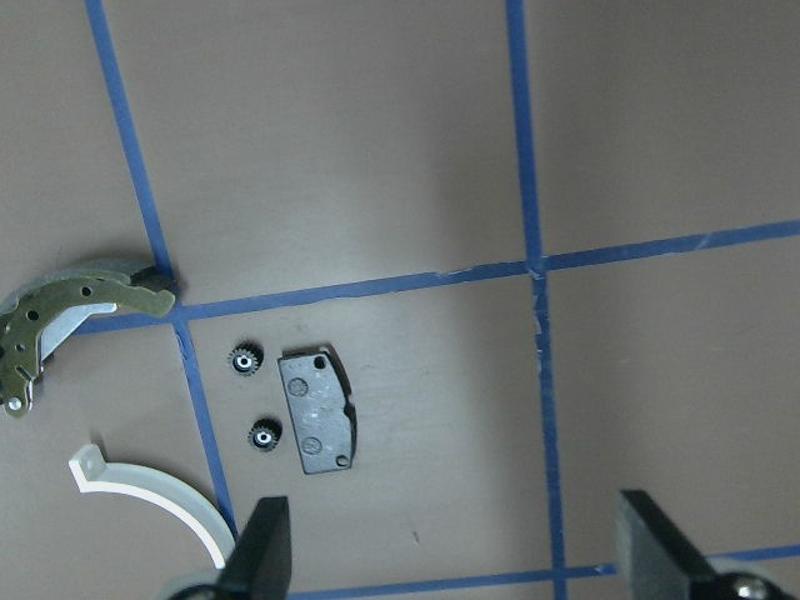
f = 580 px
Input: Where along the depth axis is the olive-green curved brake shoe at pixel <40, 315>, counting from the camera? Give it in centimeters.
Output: 37.2 cm
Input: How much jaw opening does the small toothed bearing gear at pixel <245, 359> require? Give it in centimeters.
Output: 2.4 cm
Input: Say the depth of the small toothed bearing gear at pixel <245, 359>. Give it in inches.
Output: 15.4 in
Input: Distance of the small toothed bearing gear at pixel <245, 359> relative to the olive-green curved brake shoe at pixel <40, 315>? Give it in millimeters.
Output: 132 mm
